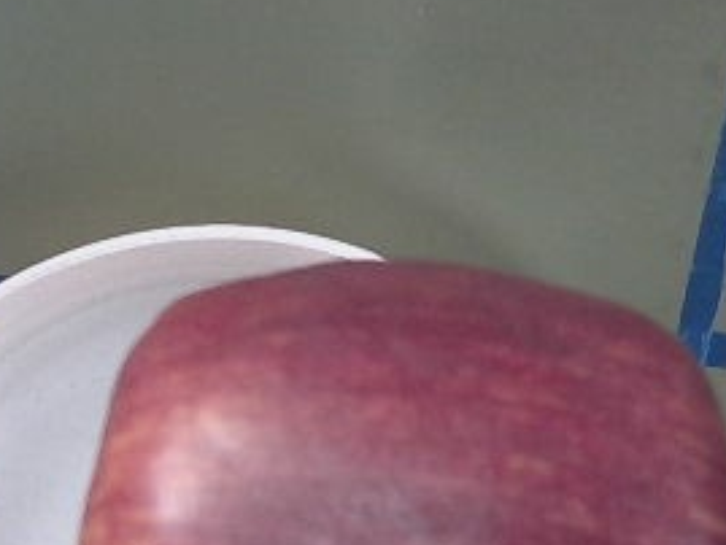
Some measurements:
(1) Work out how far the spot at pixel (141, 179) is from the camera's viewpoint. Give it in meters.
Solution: approx. 0.309 meters
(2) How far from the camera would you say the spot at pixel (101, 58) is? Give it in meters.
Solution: approx. 0.301 meters
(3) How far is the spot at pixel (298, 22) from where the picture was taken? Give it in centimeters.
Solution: approx. 30.6 centimeters
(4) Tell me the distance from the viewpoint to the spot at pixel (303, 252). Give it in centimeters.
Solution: approx. 29.8 centimeters
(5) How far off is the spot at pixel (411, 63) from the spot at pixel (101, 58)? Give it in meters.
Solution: approx. 0.075 meters
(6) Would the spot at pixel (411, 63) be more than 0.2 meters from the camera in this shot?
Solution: yep
